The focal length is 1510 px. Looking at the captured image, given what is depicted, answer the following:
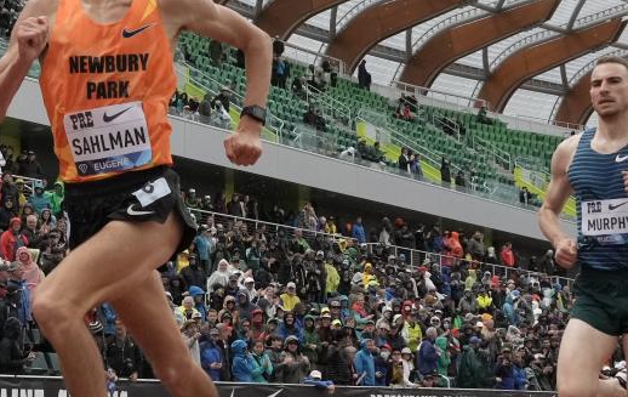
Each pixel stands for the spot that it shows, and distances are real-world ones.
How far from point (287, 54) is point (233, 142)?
161 feet

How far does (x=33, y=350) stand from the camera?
18643 mm

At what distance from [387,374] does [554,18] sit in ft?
118

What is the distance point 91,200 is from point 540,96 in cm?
6203

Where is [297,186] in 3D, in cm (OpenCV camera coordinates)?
(-43, -32, 3977)

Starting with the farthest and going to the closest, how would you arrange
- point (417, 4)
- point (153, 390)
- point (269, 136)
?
point (417, 4)
point (269, 136)
point (153, 390)

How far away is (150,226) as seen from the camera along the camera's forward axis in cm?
513

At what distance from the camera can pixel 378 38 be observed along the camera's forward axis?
55.0 m

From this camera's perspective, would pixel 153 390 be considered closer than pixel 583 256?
No

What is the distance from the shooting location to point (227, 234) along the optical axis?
28.3 metres

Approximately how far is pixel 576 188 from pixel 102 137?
2955 mm

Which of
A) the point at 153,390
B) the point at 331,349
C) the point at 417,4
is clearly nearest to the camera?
the point at 153,390

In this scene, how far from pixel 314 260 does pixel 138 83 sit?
2486 cm

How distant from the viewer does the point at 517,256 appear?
51225 millimetres

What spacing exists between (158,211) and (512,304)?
30.8 m

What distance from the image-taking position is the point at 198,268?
79.5ft

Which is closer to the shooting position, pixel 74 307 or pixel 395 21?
pixel 74 307

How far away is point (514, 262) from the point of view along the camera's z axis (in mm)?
44416

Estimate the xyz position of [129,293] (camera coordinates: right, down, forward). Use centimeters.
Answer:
(-63, 32, 514)

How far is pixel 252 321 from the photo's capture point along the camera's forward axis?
22.5m

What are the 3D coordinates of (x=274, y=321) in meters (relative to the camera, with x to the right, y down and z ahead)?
(-0.62, 1.91, 23.59)

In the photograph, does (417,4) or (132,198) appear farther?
(417,4)

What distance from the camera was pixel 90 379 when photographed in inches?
201
